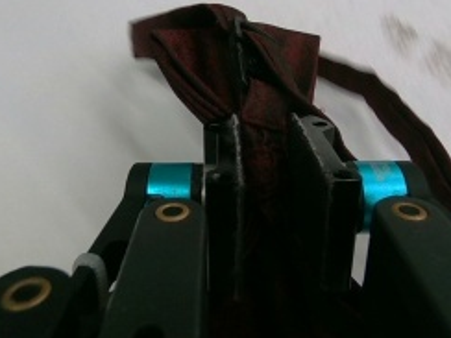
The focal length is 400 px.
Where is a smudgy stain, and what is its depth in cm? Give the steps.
Position in the image: (402, 36)
Edge pixels: (381, 25), (414, 44)
Span in the image = √((414 − 381)² + (44 − 25)²) = 38 px
True span ≈ 1.9 cm
Depth = focal length × true span / span in the image = 400 × 1.9 / 38 = 20.0 cm
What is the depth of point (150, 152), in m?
0.158
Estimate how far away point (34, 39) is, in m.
0.197
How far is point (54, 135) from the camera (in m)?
0.163
